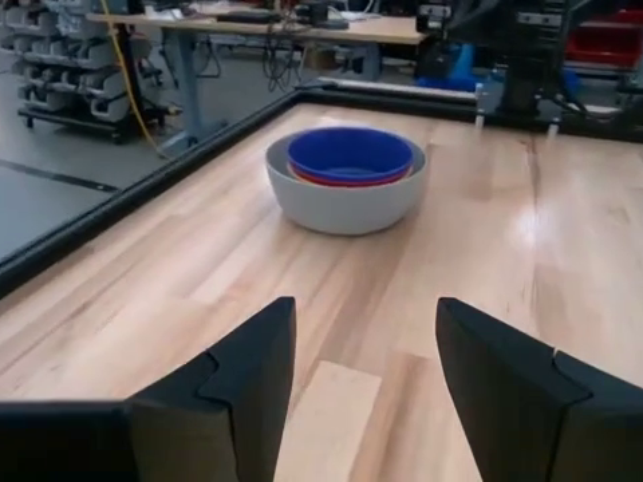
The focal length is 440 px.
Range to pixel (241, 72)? 4091 millimeters
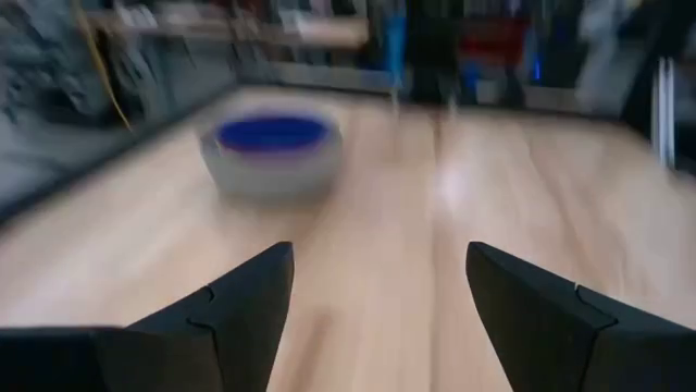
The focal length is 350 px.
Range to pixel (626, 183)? 468 millimeters
